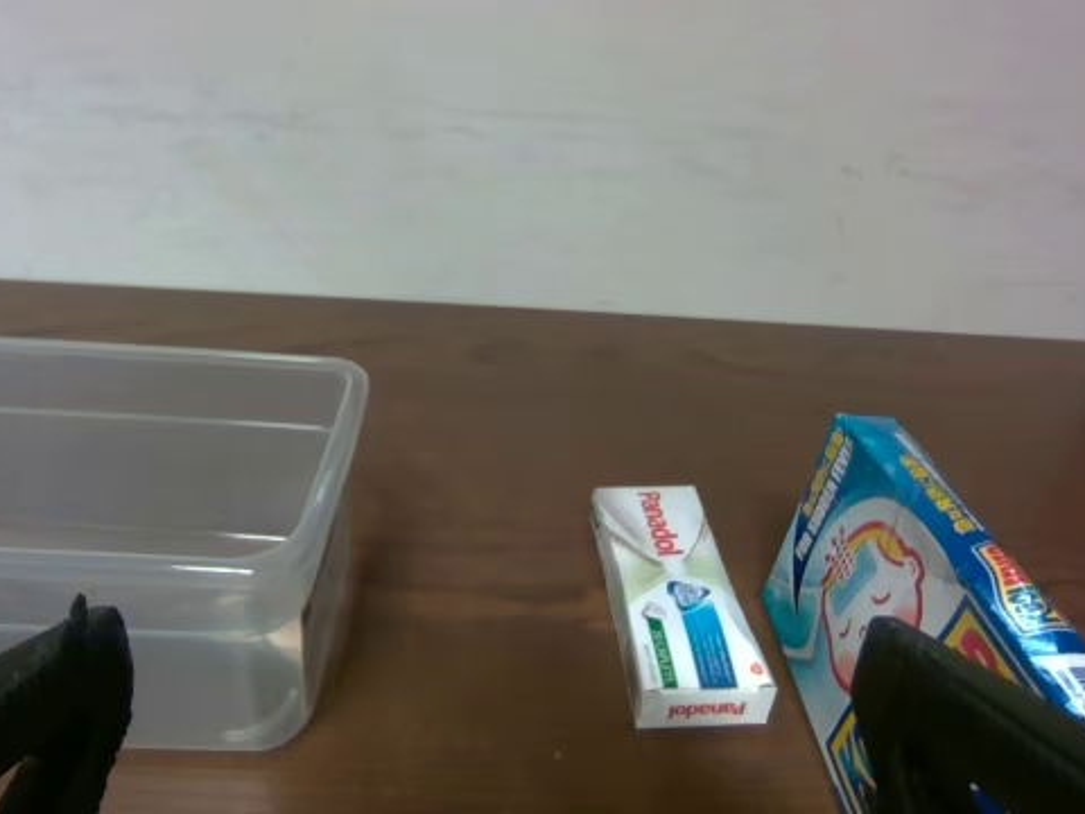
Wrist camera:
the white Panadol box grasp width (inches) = 2.0
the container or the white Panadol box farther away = container
